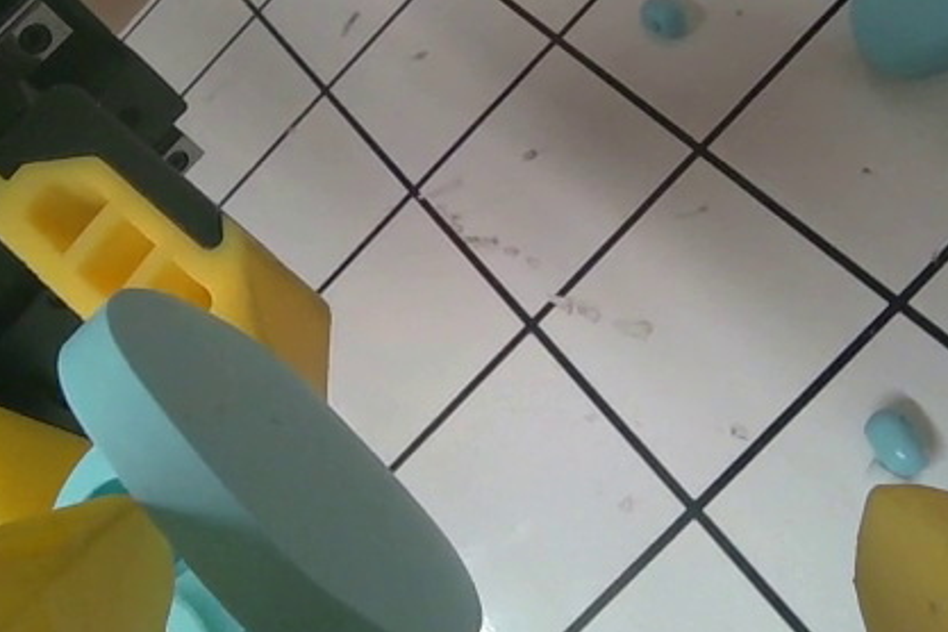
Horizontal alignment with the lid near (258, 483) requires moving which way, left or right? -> left
